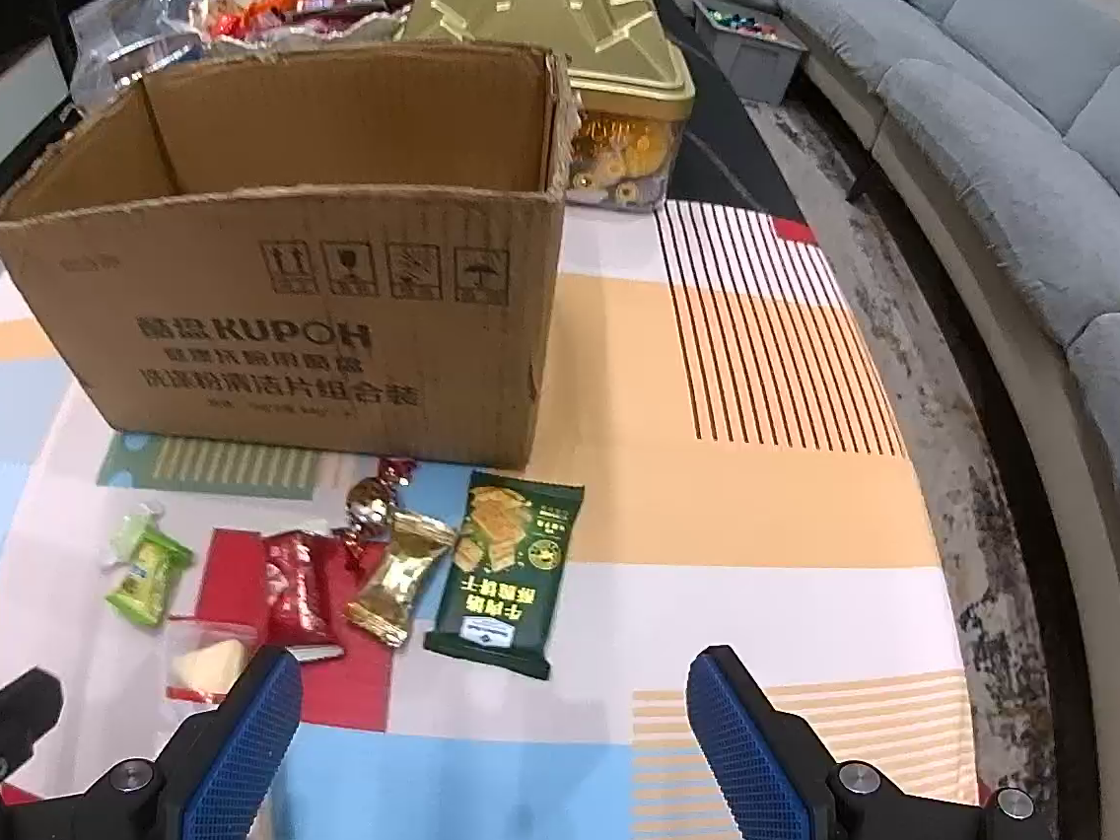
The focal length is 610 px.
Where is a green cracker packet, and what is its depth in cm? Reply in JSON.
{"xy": [505, 577], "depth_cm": 25.7}
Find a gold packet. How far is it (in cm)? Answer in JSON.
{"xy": [385, 607], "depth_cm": 25.5}
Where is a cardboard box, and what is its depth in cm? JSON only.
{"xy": [297, 247], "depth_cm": 17.9}
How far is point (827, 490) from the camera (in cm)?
29.5
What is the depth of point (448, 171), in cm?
30.1
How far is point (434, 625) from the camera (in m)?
0.257
